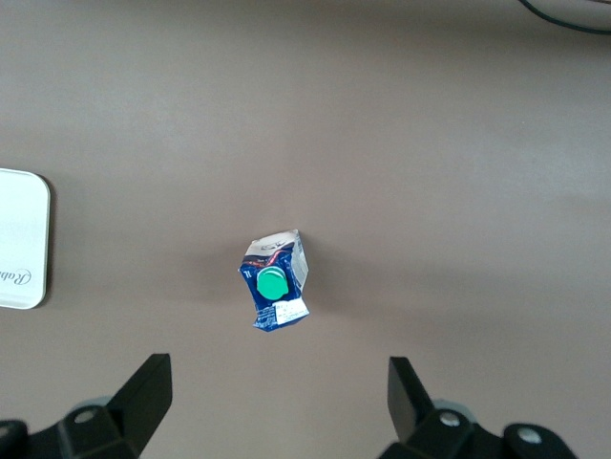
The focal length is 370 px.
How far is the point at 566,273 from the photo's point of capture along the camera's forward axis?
0.579m

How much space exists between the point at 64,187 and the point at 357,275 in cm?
48.0

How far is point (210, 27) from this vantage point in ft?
1.768

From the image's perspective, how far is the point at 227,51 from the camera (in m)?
0.543

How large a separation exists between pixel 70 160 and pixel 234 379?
0.435 m

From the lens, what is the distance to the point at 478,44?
0.537 meters

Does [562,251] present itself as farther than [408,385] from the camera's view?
Yes

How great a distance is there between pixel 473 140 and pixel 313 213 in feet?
0.870

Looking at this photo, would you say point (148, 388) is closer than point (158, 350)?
Yes

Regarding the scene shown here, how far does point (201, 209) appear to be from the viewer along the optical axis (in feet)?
1.886

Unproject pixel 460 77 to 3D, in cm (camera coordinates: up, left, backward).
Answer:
(22.7, -22.6, -54.4)

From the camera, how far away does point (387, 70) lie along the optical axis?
1.783 feet

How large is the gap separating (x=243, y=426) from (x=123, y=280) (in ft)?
1.037

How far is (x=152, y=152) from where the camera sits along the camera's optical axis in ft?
1.852

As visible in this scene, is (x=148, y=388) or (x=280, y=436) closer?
(x=148, y=388)

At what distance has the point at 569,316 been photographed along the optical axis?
0.588 m

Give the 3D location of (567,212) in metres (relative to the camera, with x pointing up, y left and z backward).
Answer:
(0.028, -0.402, -0.567)

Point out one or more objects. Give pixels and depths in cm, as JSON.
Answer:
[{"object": "milk", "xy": [275, 281], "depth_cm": 38.8}]
